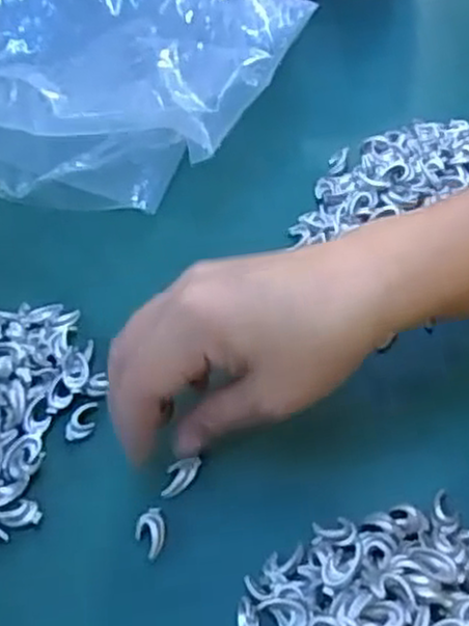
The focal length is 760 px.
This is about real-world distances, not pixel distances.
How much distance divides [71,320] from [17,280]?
4.8 centimetres

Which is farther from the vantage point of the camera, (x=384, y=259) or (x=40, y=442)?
(x=40, y=442)

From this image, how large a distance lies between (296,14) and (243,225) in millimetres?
162

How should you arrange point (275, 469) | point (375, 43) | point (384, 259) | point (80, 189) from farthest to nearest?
point (375, 43) > point (80, 189) > point (275, 469) > point (384, 259)

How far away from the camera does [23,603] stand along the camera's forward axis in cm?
33.4

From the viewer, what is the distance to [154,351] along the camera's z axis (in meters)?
0.303

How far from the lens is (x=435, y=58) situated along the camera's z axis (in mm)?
526

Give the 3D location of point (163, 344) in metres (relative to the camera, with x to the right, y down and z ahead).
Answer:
(-0.026, 0.011, 0.300)

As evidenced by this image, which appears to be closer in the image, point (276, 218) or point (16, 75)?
point (276, 218)

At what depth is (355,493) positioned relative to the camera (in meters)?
0.335

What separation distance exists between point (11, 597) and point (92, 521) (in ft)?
0.131

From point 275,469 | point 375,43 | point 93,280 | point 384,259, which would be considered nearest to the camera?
point 384,259

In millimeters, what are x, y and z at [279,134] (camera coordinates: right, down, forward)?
(30, -118, 493)

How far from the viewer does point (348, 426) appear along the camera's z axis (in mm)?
361

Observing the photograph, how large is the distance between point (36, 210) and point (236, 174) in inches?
4.90

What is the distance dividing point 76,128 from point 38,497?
0.716ft

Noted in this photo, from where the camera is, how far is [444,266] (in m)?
0.303

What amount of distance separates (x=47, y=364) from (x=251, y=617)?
0.163m

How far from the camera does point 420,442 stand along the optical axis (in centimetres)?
34.8

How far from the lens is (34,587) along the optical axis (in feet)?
1.106

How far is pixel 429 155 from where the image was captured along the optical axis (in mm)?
416

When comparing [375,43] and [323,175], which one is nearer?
[323,175]

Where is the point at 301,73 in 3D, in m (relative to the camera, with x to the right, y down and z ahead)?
(0.048, -0.175, 0.537)
